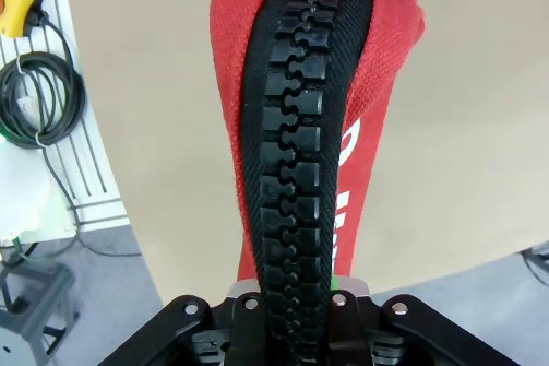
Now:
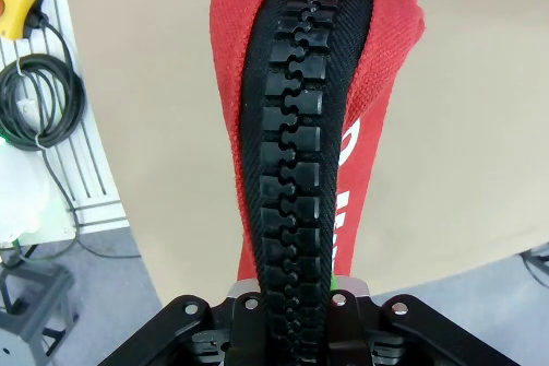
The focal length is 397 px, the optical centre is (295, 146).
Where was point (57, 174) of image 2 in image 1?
[57, 172]
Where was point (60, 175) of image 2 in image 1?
[60, 173]
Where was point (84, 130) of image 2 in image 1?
[84, 128]
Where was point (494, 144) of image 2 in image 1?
[495, 142]
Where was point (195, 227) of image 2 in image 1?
[196, 225]
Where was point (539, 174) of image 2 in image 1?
[540, 172]
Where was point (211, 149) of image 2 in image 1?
[211, 146]
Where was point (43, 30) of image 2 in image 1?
[43, 27]
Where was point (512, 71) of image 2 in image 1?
[513, 69]
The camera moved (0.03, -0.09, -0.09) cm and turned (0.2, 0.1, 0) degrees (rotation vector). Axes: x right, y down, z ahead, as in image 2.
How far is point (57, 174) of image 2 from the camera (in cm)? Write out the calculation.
In image 1: (57, 172)
Lens distortion: too large to triangulate
Estimated depth ≈ 55.0 cm
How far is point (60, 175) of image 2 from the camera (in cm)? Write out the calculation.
In image 1: (60, 173)
Lens distortion: too large to triangulate
Estimated depth ≈ 55.2 cm
